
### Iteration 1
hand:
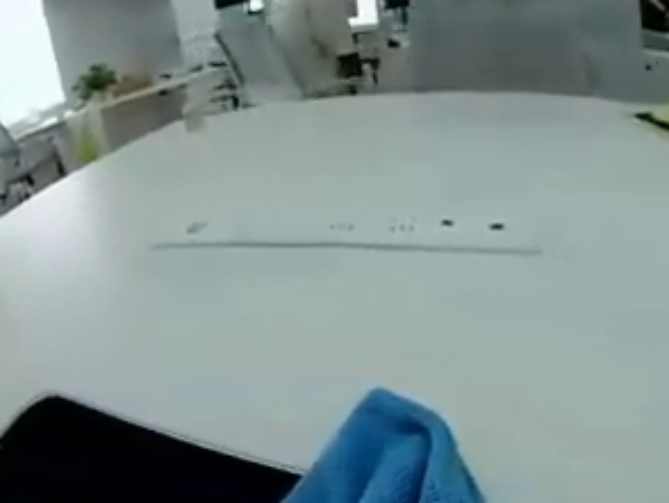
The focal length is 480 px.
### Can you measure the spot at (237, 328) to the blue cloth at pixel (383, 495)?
roughly 0.153 metres

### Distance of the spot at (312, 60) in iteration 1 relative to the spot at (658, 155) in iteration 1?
roughly 1.457 metres


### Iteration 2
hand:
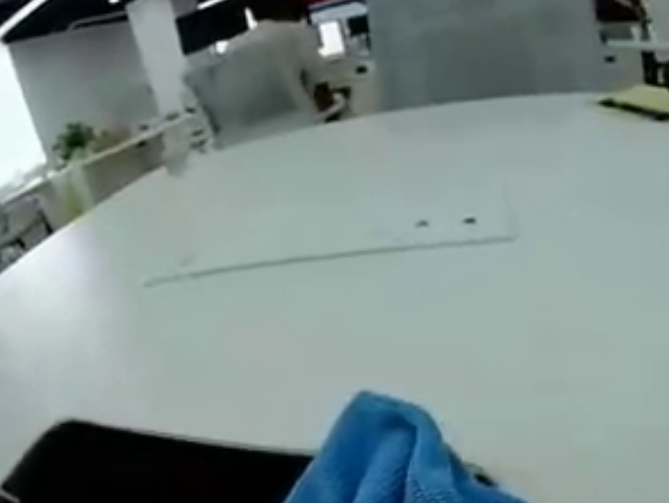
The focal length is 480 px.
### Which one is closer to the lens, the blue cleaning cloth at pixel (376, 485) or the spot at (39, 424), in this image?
the blue cleaning cloth at pixel (376, 485)

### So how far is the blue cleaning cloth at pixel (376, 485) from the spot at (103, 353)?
roughly 0.244 metres

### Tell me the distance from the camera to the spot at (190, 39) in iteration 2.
roughly 3.556 metres

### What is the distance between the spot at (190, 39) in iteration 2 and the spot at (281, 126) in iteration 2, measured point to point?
roughly 2.389 metres

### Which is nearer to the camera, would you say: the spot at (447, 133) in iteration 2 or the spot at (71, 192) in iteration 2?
the spot at (447, 133) in iteration 2

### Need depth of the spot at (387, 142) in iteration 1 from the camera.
roughly 0.539 metres

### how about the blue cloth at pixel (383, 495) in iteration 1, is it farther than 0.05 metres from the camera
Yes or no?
yes

